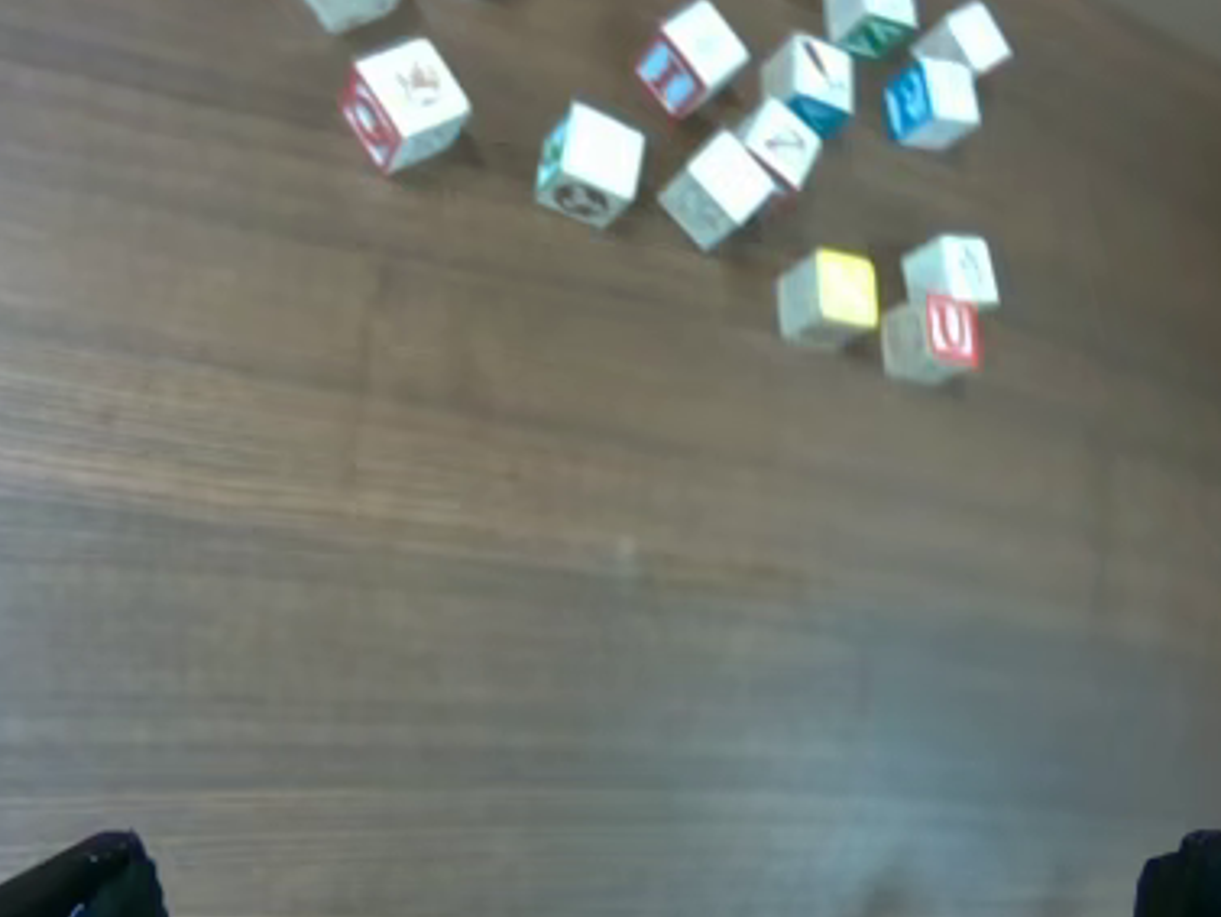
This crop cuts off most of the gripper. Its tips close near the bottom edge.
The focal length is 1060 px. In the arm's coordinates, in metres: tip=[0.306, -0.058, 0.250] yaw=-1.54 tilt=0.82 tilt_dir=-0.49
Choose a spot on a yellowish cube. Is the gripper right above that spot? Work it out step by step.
Yellowish cube: pixel (830, 309)
Spot straight below the gripper: (258, 798)
Offset right in the image ~ 0.202 m
Offset up in the image ~ 0.195 m
Image right, in the arm's axes = (cos(yaw), sin(yaw)) = (cos(-1.54), sin(-1.54)) = (0.031, -1.000)
Image up, in the arm's axes = (-sin(yaw), cos(yaw)) = (1.000, 0.031)
Move = offset right * image right + offset up * image up = 0.202 * (0.031, -1.000) + 0.195 * (1.000, 0.031) = (0.201, -0.196) m
Target = tip + move = (0.306, -0.058) + (0.201, -0.196) = (0.507, -0.254) m
Length of the move = sqrt(0.201**2 + (-0.196)**2) = 0.281 m
Lined up (within 0.02 m)? 0.281 >= 0.02, so no
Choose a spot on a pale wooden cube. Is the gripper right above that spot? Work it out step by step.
Pale wooden cube: pixel (403, 98)
Spot straight below the gripper: (258, 798)
Offset right in the image ~ 0.022 m
Offset up in the image ~ 0.232 m
Image right, in the arm's axes = (cos(yaw), sin(yaw)) = (cos(-1.54), sin(-1.54)) = (0.031, -1.000)
Image up, in the arm's axes = (-sin(yaw), cos(yaw)) = (1.000, 0.031)
Move = offset right * image right + offset up * image up = 0.022 * (0.031, -1.000) + 0.232 * (1.000, 0.031) = (0.233, -0.015) m
Target = tip + move = (0.306, -0.058) + (0.233, -0.015) = (0.539, -0.073) m
Length of the move = sqrt(0.233**2 + (-0.015)**2) = 0.233 m
Lined up (within 0.02 m)? 0.233 >= 0.02, so no
